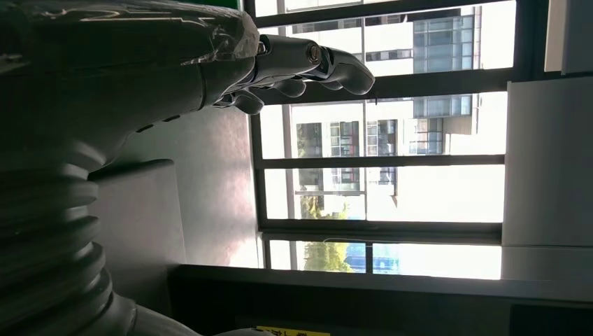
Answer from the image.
1. I'd like the distance from the camera to the spot at pixel (x=584, y=108). [centimeters]
176 cm
2. How far away from the viewer does the spot at pixel (x=535, y=178) sit, in centimeters?
185 cm
3. Camera-to-spot at pixel (x=586, y=122) range, in centimeters?
176 cm
4. Estimate the distance from the camera to the spot at pixel (x=571, y=246). [centimeters]
183 cm
5. So how far away from us is the spot at pixel (x=512, y=299) in this picture, in centimeters?
27 cm
6. Give me the range from the camera to the spot at pixel (x=237, y=323). [centimeters]
33 cm
7. depth of the spot at pixel (x=377, y=294)
[centimeters]
29 cm
